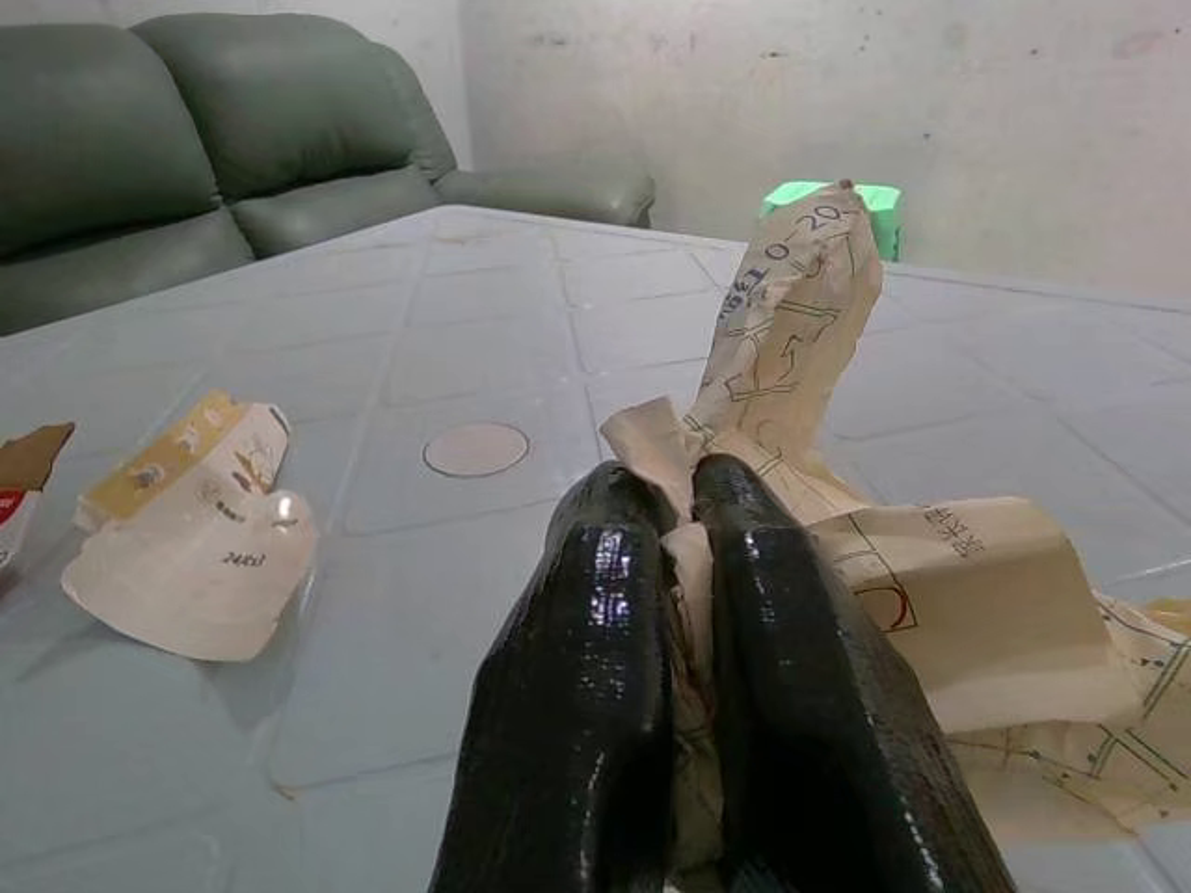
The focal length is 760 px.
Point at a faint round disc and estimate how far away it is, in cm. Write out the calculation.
Location: (481, 447)
Edges: (425, 450), (527, 450)
Size in pixels = 527 - 425 = 102 px
True size ≈ 4.5 cm
Depth = focal length · true size / size in pixels = 760 · 4.5 / 102 = 33.5 cm
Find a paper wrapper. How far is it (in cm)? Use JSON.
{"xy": [1052, 683], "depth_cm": 8.2}
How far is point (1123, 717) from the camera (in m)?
0.083
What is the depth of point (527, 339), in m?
0.458
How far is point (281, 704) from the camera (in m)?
0.204
